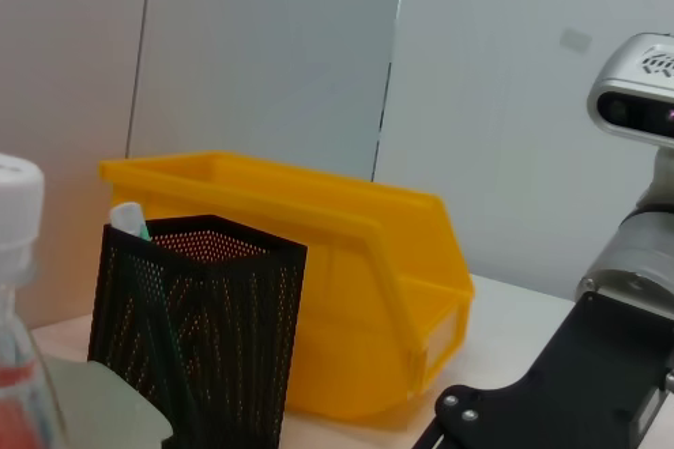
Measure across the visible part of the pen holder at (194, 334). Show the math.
Real size: about 9.6 cm
Opposite edges: (92, 322), (291, 348)
Size in pixels = sqrt((291 - 92)^2 + (348 - 322)^2) = 201 px
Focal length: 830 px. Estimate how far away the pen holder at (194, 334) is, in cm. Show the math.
Distance = focal length * real size / size in pixels = 830 * 9.6 / 201 = 39.6 cm
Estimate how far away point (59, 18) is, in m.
0.525
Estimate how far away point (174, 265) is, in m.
0.371
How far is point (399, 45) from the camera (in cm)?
95.9
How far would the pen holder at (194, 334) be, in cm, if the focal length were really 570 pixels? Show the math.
Distance = focal length * real size / size in pixels = 570 * 9.6 / 201 = 27.2 cm
